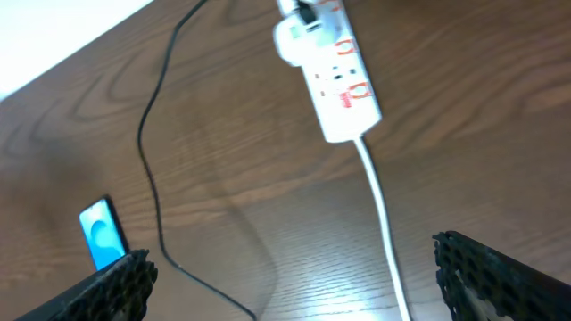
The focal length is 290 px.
**Question:** What's the depth of the point at (500, 101) in this frame? (in centimeters) A rough figure will do. Number only.
**Answer:** 30

**Question:** Is the point at (533, 77) farther from the camera than the point at (147, 90)? Return a boolean.
**Answer:** False

**Question:** Depth to the point at (428, 234), please. (in centimeters) A rough figure will do. Number only.
**Answer:** 32

**Question:** Please tell me the depth of the point at (338, 45) as seen from the camera. (in centimeters) A rough figure will do. Number only.
**Answer:** 33

**Question:** In terms of distance from the camera, by what margin does the point at (62, 237) exceed the point at (409, 172)? (in centimeters) A rough figure will do. Number only.
**Answer:** 18

**Question:** For the log: distance between the point at (500, 101) and the point at (147, 90)? (in centimeters) A rough figure will do. Number only.
**Answer:** 47

**Question:** What's the distance between the point at (409, 172) and the point at (533, 77)? (in centimeters) A rough figure will do. Number only.
**Answer:** 15

**Question:** I'd like to know the distance between the point at (62, 237) and the point at (428, 234). (in centimeters) A rough figure will do. Number only.
**Answer:** 59

